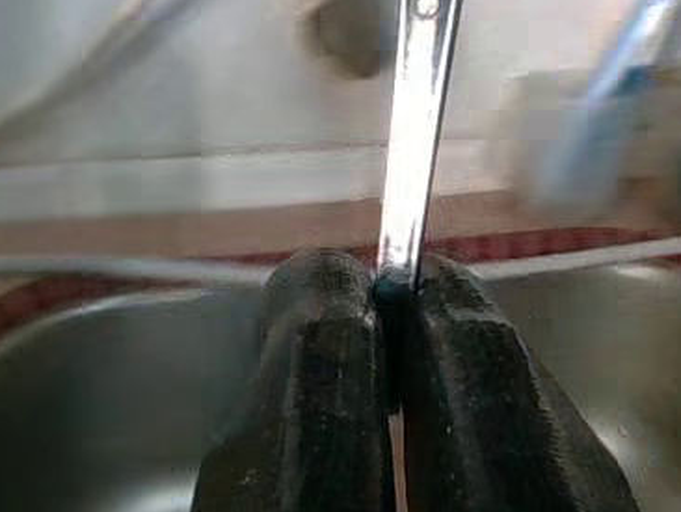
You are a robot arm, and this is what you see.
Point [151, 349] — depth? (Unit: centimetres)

41

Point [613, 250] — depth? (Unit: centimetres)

43

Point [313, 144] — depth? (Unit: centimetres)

47

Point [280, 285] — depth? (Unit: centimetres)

9

